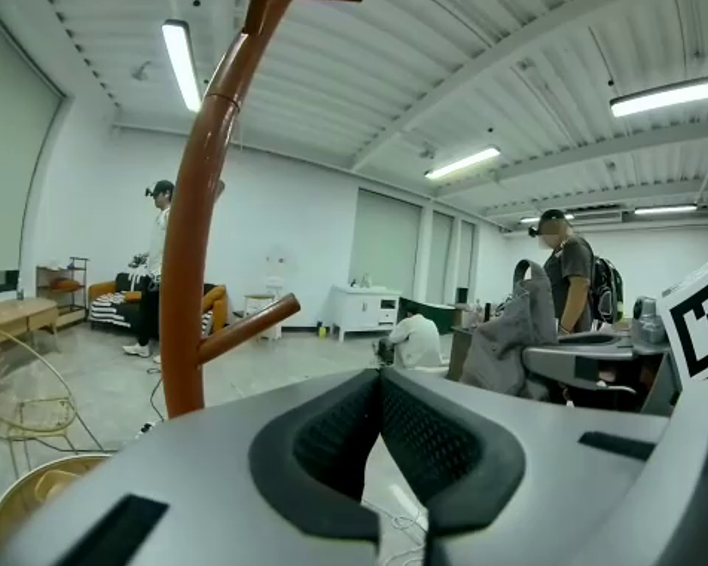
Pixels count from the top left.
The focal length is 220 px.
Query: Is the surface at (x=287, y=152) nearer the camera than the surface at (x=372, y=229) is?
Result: yep
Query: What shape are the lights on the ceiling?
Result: Long and narrow rectangles
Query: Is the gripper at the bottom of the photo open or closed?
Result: The gripper's tips look closed, meeting at the far end.
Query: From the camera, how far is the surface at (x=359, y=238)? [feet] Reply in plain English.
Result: Close to 15.1 ft.
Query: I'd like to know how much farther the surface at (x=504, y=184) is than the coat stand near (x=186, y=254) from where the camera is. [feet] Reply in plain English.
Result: Looks like 12.5 ft.
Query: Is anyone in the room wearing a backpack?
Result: Yes, the person standing on the right.
